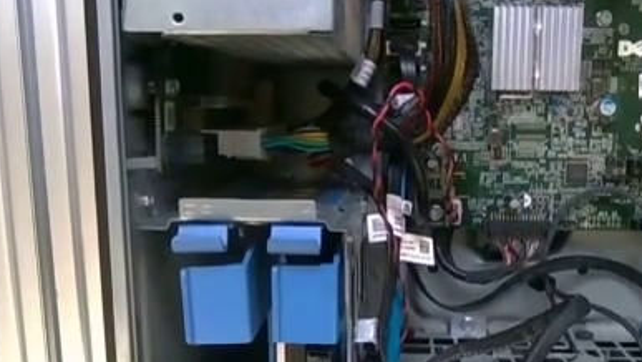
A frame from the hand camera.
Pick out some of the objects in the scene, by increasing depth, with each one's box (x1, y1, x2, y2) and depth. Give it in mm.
multicolored wire bundle: [262, 126, 330, 154], 279 mm
black cable: [327, 154, 375, 199], 293 mm

